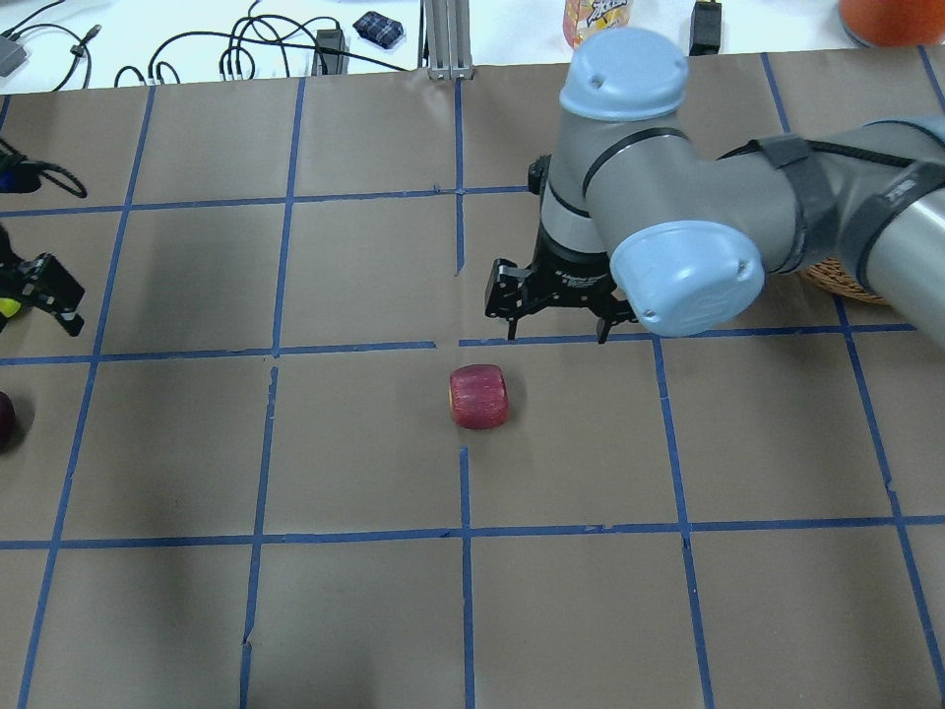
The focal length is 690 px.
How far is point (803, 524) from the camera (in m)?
0.770
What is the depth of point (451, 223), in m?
0.956
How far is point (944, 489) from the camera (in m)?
0.775
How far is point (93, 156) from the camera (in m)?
1.047
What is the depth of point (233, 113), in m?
1.068
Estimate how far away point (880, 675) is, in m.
0.708
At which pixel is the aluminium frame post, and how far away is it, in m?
(446, 23), 0.973 m
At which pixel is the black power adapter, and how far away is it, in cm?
(705, 18), 117.7 cm
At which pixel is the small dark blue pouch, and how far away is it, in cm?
(384, 32), 120.3 cm
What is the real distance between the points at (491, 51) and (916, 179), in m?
0.949
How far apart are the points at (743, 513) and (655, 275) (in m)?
0.496
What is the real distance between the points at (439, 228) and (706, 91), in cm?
46.5
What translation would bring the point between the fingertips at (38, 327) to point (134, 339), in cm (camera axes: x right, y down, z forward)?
2.5, 0.9, 17.1
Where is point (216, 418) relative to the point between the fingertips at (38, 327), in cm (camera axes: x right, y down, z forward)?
14.9, 10.9, 12.3
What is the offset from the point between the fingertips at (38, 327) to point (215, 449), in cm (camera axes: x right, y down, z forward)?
15.5, 14.5, 10.2
